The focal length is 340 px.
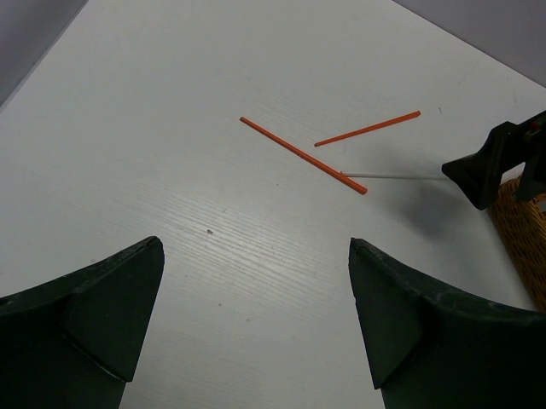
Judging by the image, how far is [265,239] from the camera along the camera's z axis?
0.39 metres

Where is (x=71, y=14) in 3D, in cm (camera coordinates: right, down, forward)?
(-23.9, -23.6, 40.5)

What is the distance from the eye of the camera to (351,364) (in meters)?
0.37

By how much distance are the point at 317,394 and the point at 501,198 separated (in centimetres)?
37.0

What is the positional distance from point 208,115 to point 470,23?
19.00 inches

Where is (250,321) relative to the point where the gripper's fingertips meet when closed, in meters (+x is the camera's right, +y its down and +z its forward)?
(-0.012, 0.106, 0.209)

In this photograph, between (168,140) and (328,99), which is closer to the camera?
(168,140)

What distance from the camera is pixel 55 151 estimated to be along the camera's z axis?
355 millimetres

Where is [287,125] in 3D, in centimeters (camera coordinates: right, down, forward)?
(2.7, -10.7, 43.8)

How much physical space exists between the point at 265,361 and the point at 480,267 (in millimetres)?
324

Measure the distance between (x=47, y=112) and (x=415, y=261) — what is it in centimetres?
47.2

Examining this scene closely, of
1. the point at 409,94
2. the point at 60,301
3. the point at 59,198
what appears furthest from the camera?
the point at 409,94

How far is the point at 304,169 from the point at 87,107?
0.26 meters

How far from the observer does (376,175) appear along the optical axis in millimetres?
453

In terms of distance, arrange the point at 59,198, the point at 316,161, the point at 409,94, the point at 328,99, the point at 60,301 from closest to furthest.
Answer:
the point at 60,301, the point at 59,198, the point at 316,161, the point at 328,99, the point at 409,94

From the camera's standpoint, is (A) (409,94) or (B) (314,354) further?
(A) (409,94)

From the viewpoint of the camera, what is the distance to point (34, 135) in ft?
1.16

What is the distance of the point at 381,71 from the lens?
51.0 cm

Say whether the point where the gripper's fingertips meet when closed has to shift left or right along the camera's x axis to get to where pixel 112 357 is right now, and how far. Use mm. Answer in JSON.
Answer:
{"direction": "left", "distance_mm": 42}

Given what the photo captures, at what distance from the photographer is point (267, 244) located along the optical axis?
38.7 centimetres

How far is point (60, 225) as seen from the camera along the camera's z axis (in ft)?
1.10

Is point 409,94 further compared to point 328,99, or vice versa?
point 409,94

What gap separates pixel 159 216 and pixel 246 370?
186mm

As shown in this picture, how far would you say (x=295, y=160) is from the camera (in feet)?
1.40

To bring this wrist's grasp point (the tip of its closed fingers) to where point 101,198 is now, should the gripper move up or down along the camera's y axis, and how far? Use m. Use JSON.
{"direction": "up", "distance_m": 0.026}

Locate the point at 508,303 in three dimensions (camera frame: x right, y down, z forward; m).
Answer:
(0.331, 0.132, 0.453)

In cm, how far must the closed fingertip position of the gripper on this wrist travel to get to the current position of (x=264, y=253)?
23.7
